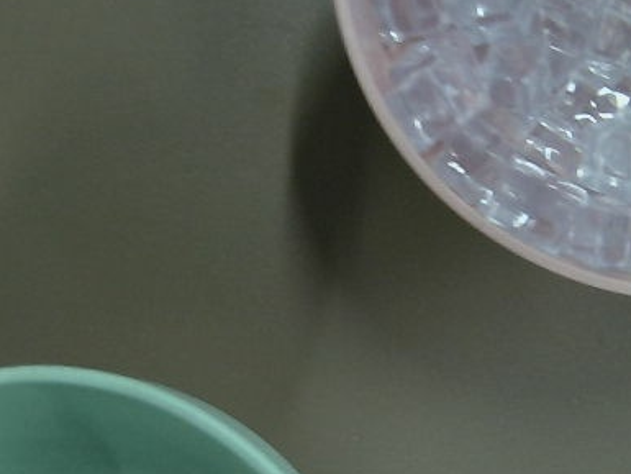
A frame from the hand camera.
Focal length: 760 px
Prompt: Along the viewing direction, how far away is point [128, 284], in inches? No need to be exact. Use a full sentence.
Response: Relative to the camera, point [128, 284] sits at a depth of 12 in.

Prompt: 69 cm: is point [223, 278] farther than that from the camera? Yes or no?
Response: no

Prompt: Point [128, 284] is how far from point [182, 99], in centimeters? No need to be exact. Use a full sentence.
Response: The estimated distance from point [128, 284] to point [182, 99] is 7 cm.

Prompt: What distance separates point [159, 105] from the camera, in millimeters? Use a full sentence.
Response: In this image, the depth of point [159, 105] is roughly 295 mm.

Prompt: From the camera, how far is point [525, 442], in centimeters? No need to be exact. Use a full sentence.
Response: From where the picture was taken, point [525, 442] is about 29 cm away.

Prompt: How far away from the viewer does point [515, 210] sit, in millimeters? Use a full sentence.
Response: The depth of point [515, 210] is 219 mm.

